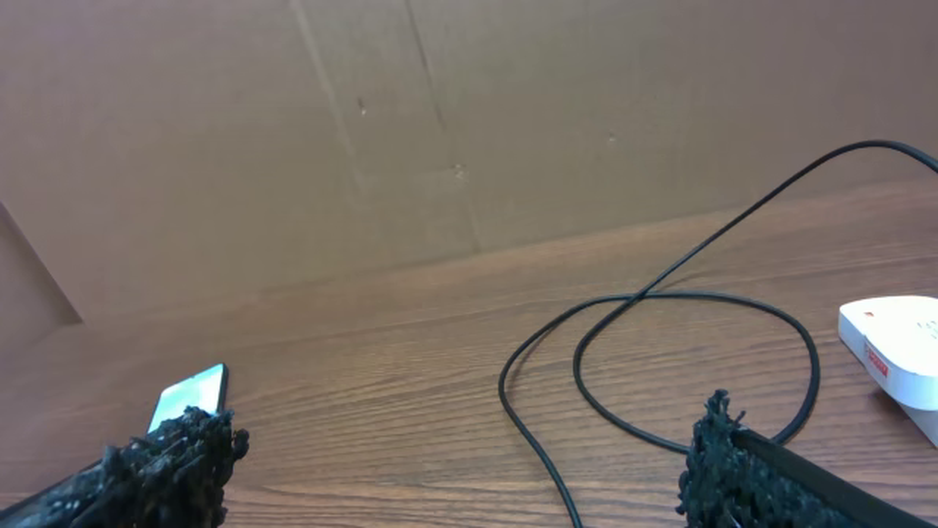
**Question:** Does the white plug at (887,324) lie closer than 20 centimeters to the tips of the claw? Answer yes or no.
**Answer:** no

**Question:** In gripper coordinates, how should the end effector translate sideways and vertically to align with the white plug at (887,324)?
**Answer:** 26.3 centimeters right, 8.7 centimeters down

